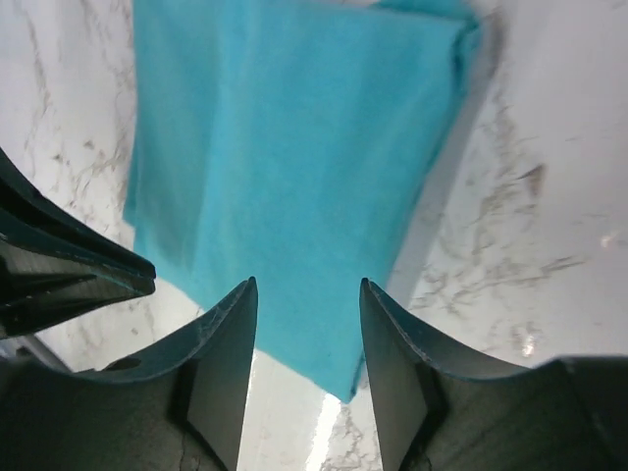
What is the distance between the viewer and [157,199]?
27.6 cm

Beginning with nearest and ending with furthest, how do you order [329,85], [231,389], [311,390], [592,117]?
1. [231,389]
2. [592,117]
3. [329,85]
4. [311,390]

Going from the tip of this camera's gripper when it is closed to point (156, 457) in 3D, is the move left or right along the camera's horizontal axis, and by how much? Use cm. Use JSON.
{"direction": "left", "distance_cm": 2.3}

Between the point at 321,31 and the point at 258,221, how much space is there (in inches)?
4.08

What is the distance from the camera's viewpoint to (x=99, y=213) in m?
0.367

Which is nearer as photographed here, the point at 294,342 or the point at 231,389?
the point at 231,389

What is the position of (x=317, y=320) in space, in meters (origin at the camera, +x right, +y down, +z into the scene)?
(0.003, 0.047, 0.217)

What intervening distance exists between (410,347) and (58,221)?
0.721 ft

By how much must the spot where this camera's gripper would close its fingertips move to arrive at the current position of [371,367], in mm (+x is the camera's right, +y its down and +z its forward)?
(21, 22, -25)

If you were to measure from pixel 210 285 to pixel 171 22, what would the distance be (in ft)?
0.547

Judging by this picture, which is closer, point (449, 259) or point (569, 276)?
point (569, 276)

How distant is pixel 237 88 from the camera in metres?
0.212

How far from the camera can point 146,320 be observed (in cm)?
36.5

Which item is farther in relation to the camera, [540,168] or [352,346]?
[352,346]

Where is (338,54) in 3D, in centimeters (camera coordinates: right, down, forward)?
(1.2, -8.4, 17.7)

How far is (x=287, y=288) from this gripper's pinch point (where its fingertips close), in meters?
0.076

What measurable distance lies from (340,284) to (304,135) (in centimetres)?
7.9

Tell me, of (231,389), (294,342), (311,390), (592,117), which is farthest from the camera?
(311,390)

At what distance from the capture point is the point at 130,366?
2.78 inches

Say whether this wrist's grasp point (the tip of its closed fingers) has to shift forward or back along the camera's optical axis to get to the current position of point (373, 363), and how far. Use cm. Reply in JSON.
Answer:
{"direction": "back", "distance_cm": 2.7}

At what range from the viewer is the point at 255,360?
292 millimetres

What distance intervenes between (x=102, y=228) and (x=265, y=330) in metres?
0.226

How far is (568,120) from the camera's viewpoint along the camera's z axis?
15.4cm

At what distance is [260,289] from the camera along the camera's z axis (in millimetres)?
234

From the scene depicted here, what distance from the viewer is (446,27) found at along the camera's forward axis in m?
0.150

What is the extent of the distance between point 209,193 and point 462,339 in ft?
0.554

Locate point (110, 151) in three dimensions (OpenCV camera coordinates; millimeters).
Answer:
(-177, -74, 333)
